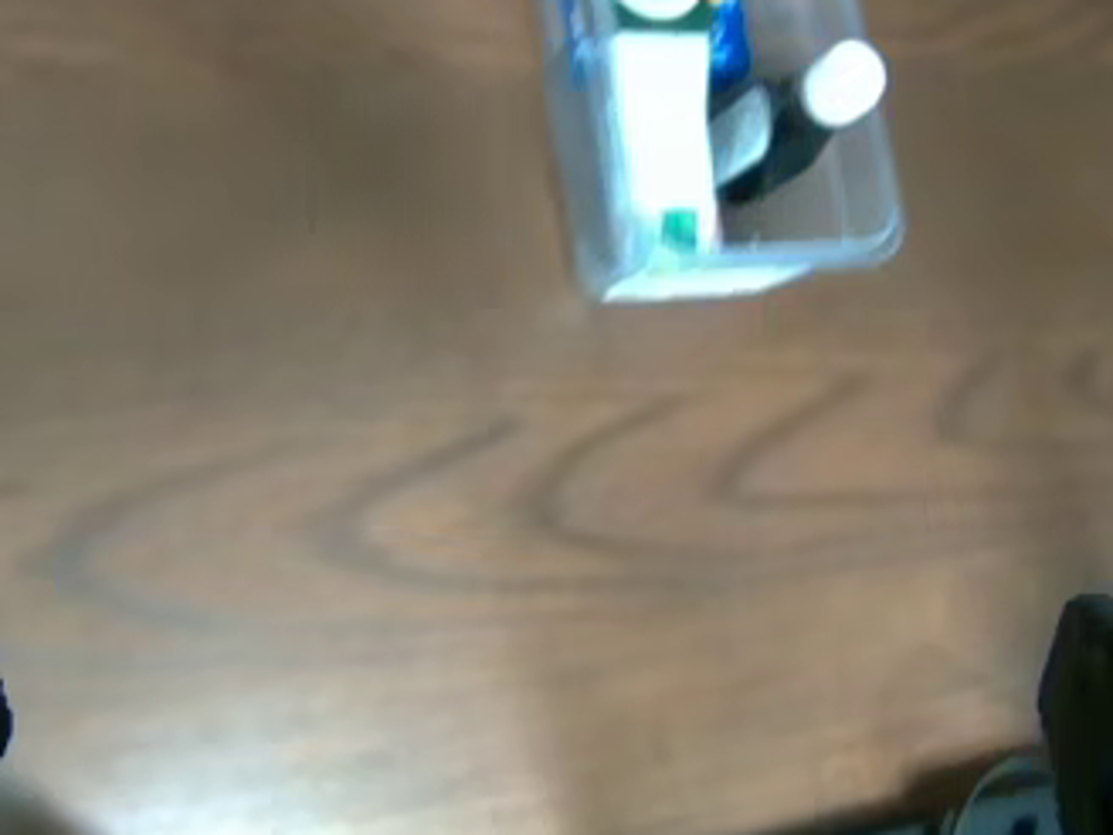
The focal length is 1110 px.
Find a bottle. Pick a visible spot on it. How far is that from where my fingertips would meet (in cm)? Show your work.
Where the fingertips would meet: at (485, 660), depth ≈ 9.5 cm
Bottle: at (778, 117), depth ≈ 51.3 cm
Forward = object depth − fingertip depth = 51.3 − 9.5 = 41.8 cm
Right of the fingertips ≈ 13.2 cm
Down from the fingertips ≈ -10.5 cm
Total distance = √(forward² + right² + down²) = √(41.8² + 13.2² + (-10.5)²) = 45.1 cm
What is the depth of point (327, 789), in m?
0.45
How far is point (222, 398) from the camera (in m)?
0.48
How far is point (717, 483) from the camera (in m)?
0.54
